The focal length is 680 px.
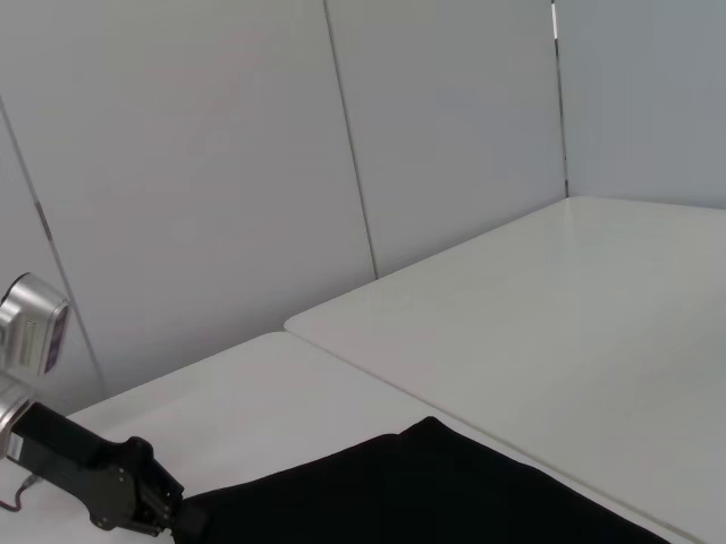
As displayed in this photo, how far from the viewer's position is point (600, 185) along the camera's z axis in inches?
44.03

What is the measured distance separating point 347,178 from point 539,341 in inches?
14.52

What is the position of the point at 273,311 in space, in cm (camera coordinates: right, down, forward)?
(-13.2, 5.1, 94.5)

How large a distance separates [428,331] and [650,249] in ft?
1.082

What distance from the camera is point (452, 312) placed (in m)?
0.832

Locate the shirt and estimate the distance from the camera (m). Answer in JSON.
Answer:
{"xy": [454, 493], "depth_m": 0.514}

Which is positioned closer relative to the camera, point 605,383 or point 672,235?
point 605,383

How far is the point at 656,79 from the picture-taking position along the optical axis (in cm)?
97.2

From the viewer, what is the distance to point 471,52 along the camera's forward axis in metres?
0.995

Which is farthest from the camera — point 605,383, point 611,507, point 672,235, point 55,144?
point 672,235

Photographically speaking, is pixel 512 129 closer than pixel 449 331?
No

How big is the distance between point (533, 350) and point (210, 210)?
430mm

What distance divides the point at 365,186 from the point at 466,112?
0.642 feet

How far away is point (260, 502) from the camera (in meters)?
0.548

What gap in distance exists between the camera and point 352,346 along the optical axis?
2.615 ft

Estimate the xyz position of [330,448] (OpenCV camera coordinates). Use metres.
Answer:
(-0.035, 0.154, 0.609)

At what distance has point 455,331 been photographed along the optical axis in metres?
0.780

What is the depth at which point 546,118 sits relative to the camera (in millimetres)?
1101
